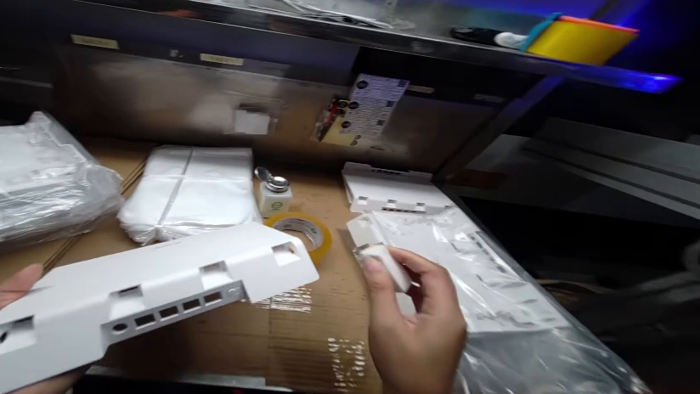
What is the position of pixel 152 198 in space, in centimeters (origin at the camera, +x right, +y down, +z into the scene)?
(-32.5, 0.7, 37.8)

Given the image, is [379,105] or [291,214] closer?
[291,214]

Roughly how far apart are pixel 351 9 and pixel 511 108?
1.409ft

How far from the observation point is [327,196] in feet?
1.983

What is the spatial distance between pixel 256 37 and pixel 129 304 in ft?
1.857

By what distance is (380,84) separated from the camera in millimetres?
505

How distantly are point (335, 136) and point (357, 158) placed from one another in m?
0.133

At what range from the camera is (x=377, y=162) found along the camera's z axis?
2.356 ft

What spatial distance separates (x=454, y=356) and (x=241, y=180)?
0.418 metres

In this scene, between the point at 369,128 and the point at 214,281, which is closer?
the point at 214,281

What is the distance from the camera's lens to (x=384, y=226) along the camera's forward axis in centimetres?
48.2

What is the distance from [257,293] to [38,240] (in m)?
0.365

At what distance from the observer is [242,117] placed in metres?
0.495

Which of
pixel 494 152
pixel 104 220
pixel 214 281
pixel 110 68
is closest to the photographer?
pixel 214 281

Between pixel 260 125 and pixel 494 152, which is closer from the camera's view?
pixel 260 125

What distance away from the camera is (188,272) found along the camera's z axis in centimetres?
19.3

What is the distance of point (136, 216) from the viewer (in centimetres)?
34.0

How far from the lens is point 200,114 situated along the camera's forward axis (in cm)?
59.9

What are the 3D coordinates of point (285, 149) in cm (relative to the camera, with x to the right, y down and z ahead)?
(-15.3, -15.5, 62.9)

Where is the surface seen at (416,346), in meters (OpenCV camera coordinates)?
(0.040, 0.132, 0.219)

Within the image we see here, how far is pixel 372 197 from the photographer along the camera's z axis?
1.958 ft

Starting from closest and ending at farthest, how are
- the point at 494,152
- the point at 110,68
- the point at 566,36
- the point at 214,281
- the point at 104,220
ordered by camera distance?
the point at 214,281 → the point at 104,220 → the point at 566,36 → the point at 110,68 → the point at 494,152

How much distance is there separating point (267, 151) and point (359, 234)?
1.077ft
